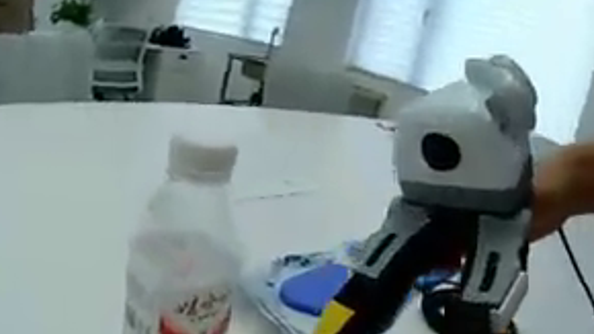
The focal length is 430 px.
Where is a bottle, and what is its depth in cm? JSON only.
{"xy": [185, 255], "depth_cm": 20.3}
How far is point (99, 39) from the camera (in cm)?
293.8
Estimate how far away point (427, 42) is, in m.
2.56
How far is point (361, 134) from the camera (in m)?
1.39
